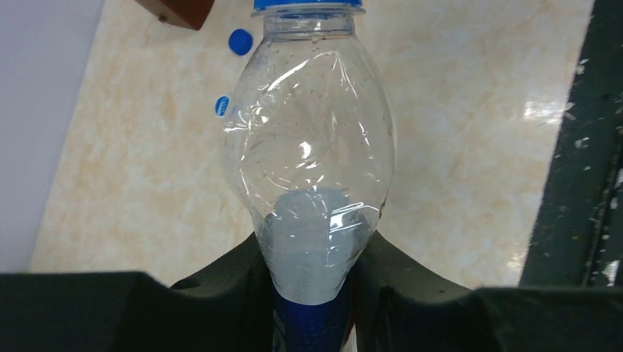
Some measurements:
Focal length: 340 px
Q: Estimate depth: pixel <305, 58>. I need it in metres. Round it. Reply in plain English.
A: The z-distance from the camera to pixel <305, 58> is 0.09 metres.
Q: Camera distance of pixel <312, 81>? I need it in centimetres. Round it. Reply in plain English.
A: In camera coordinates, pixel <312, 81> has a depth of 9 centimetres.
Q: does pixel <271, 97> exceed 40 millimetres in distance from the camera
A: Yes.
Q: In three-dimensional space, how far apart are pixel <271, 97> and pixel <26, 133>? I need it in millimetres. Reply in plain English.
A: The segment joining pixel <271, 97> and pixel <26, 133> has a length of 651 millimetres.
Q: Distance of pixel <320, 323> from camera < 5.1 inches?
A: Yes.
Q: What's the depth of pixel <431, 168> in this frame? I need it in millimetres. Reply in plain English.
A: Pixel <431, 168> is at a depth of 292 millimetres.
